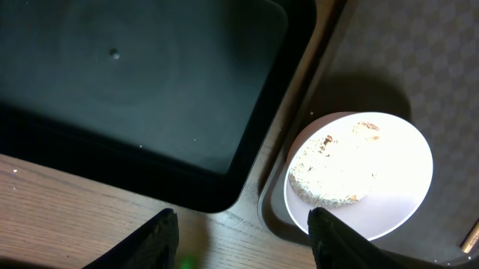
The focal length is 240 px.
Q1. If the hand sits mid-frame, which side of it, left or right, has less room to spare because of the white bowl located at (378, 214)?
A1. right

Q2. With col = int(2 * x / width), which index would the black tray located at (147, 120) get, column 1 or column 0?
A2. column 0

